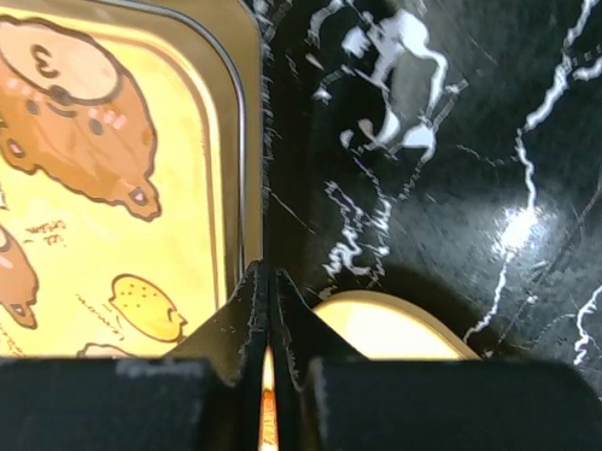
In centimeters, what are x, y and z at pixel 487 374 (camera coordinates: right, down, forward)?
(1.3, 1.0, 3.4)

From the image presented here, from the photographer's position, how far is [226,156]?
122mm

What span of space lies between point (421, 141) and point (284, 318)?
7.7cm

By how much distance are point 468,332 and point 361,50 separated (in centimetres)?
10.4

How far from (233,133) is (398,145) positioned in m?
0.054

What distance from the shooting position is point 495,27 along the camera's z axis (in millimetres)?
120

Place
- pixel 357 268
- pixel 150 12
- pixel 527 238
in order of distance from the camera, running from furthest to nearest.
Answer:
1. pixel 357 268
2. pixel 527 238
3. pixel 150 12

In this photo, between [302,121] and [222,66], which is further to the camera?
[302,121]

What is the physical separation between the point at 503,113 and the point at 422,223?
0.044 metres

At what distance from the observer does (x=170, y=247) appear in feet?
0.468

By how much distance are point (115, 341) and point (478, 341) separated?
0.452 ft

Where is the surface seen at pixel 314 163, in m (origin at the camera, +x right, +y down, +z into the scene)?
(0.005, -0.022, 0.167)

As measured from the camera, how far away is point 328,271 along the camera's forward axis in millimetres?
190

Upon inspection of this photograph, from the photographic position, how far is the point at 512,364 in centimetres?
3.5

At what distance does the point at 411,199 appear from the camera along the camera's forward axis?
0.156 m

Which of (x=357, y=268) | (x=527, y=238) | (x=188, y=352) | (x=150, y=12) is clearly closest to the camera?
(x=188, y=352)

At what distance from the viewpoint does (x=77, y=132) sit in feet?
0.422

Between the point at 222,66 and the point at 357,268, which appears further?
the point at 357,268

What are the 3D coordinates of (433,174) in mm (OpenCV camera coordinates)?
(41, -16, 148)

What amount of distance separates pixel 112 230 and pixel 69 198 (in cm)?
1.8

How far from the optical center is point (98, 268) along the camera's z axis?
0.530ft

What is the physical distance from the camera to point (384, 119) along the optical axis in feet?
0.480

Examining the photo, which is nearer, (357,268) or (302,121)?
(302,121)
